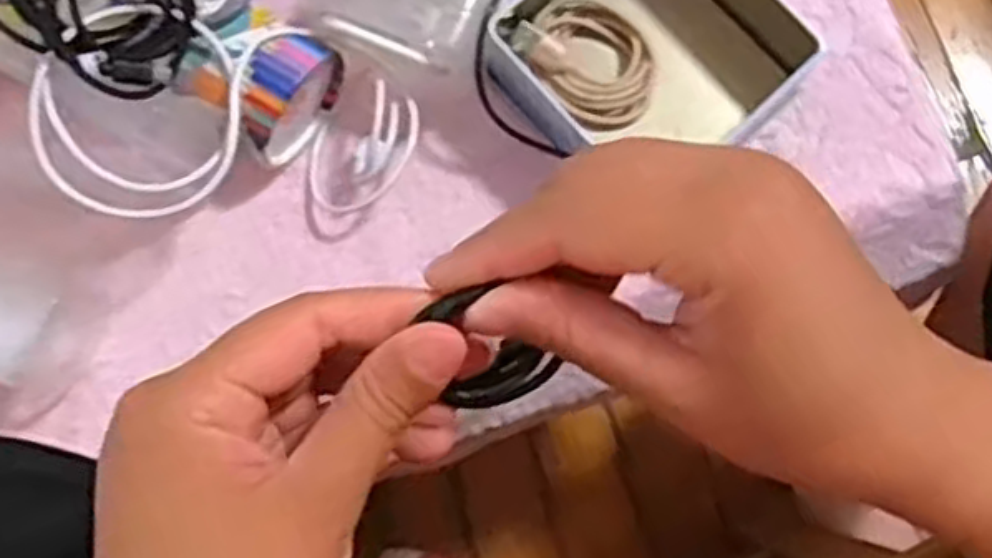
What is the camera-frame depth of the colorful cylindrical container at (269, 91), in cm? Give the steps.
Opposite edges: (195, 45), (310, 142)
True size across the view: about 7.1 cm
Size in pixels = sqrt((310 - 195)^2 + (142 - 45)^2) = 150 px
Focal length: about 1050 px
Distance from the camera = focal length * true size / size in pixels = 1050 * 7.1 / 150 = 49.7 cm
